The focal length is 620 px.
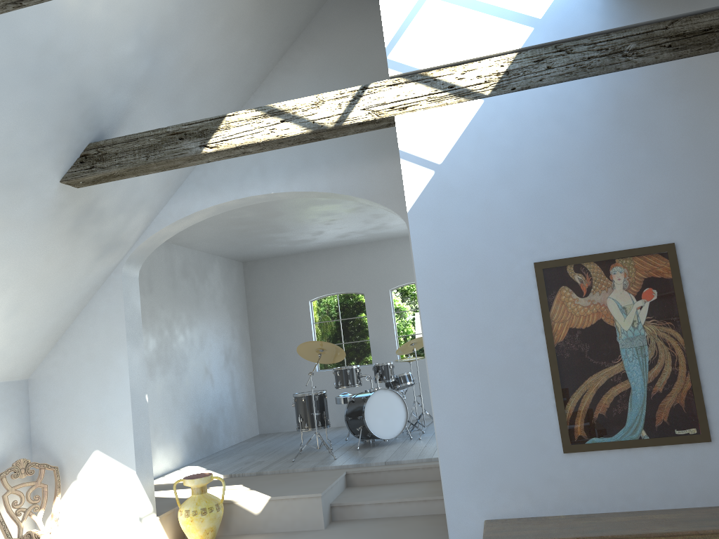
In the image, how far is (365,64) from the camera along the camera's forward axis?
204 inches

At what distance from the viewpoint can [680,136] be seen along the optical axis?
339 cm

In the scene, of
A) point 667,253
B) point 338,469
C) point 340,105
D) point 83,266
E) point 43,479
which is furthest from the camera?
point 338,469

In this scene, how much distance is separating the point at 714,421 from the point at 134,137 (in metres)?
3.86

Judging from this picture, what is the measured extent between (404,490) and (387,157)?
3.23 meters

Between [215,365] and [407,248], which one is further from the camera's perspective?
[407,248]

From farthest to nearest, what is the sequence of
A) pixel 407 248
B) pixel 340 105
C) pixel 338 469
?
1. pixel 407 248
2. pixel 338 469
3. pixel 340 105

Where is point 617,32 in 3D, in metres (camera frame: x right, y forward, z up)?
(1.46, 3.53, 1.34)

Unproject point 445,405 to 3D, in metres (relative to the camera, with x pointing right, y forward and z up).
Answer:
(0.49, 3.53, -0.77)

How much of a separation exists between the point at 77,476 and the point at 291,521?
192 cm

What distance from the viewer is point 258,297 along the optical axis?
1071cm

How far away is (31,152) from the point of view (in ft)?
12.8

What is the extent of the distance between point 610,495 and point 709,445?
0.56 metres

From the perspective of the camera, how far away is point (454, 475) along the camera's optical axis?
3.48 m

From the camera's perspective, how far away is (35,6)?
3.28 meters

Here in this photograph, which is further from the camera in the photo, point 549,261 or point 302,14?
point 302,14

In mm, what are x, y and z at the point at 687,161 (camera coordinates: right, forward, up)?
(1777, 3371, 583)

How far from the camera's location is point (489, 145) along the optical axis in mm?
3621

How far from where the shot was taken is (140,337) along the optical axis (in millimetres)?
5660

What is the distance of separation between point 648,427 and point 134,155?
11.6 ft

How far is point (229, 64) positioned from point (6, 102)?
179cm

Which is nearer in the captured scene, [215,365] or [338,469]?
[338,469]

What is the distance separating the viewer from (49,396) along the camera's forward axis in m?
5.56
